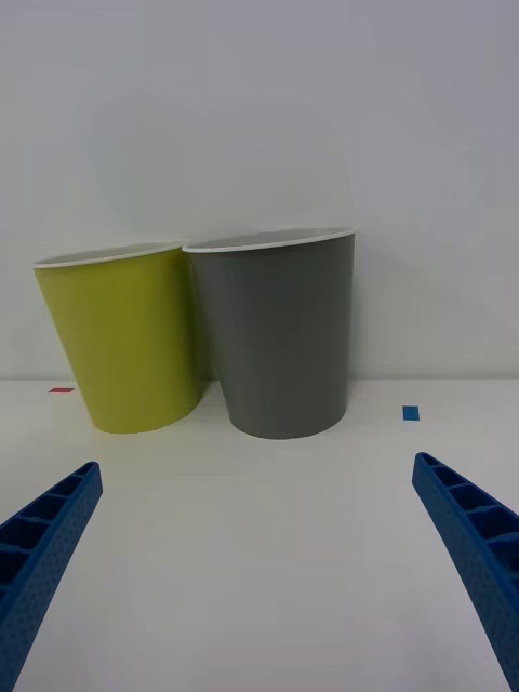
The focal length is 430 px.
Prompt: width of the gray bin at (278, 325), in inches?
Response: The gray bin at (278, 325): about 6 in.

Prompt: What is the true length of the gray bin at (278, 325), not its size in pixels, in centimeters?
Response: About 28 cm.

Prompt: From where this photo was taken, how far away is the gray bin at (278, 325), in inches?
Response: Somewhere near 18 in.

